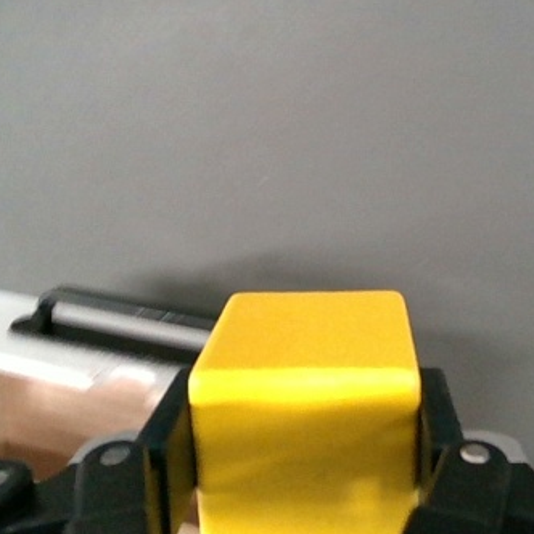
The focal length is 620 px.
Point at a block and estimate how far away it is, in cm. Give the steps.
Location: (303, 420)
Edge pixels: (194, 431), (419, 427)
Size in pixels = sqrt((419 - 194)^2 + (431 - 427)^2) = 225 px
Actual size ≈ 4.8 cm
Depth = focal length * actual size / size in pixels = 620 * 4.8 / 225 = 13.2 cm
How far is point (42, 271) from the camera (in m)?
0.585
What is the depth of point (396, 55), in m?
0.474
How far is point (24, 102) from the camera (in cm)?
54.7
